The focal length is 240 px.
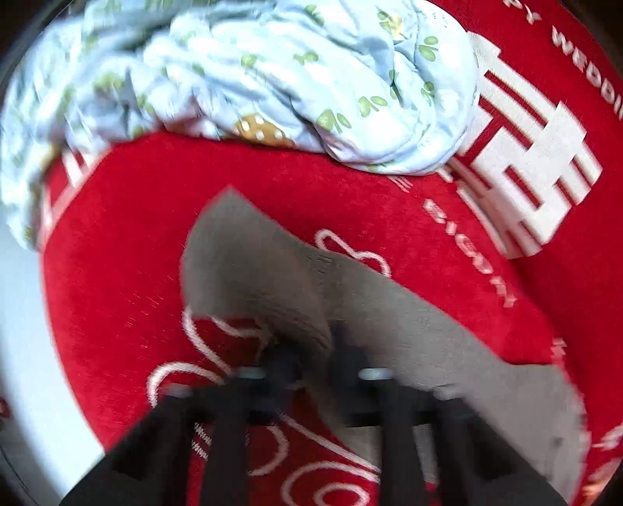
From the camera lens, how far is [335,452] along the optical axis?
0.093 m

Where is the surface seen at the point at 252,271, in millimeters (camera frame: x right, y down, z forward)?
(-30, 3, 114)

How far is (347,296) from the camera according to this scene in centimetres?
12.5

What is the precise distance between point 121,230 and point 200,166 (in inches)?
2.55

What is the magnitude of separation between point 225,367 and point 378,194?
0.519ft

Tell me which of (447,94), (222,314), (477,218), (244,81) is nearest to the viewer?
(222,314)

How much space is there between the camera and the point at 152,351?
88mm

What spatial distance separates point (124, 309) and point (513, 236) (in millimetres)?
451

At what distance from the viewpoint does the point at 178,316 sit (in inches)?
3.87

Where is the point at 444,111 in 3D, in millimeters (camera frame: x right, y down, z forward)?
(126, -148, 170)

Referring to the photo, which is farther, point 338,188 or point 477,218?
point 477,218

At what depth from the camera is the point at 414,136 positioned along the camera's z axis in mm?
177

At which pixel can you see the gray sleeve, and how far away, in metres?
[257, 269], 0.115 metres

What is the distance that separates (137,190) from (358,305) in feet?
0.494

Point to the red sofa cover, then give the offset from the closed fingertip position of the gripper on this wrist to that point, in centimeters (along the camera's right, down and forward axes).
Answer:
[117,253], offset (-10.6, -4.2, -3.2)

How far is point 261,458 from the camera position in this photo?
0.275ft

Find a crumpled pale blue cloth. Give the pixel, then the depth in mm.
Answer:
(253, 69), 124 mm

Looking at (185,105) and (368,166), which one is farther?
(368,166)

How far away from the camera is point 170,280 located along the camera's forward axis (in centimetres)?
10.4

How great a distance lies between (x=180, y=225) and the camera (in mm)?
116
